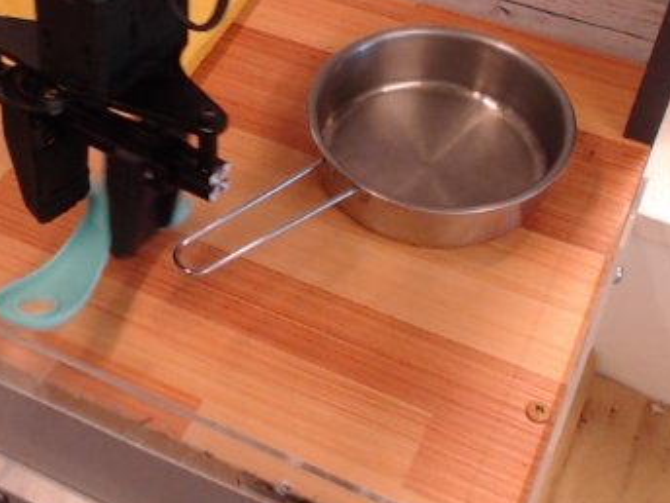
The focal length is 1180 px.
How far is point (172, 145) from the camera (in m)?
0.376
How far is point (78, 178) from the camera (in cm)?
43.0
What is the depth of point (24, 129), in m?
0.396
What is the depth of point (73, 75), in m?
0.372
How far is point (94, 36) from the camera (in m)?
0.356
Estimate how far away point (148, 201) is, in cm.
37.7
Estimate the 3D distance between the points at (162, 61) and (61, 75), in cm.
3.3
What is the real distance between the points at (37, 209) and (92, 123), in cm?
4.8
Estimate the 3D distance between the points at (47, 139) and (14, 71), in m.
0.026
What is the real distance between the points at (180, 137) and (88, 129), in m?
0.033
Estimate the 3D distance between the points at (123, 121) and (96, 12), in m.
0.048
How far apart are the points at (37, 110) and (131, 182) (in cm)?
4.5
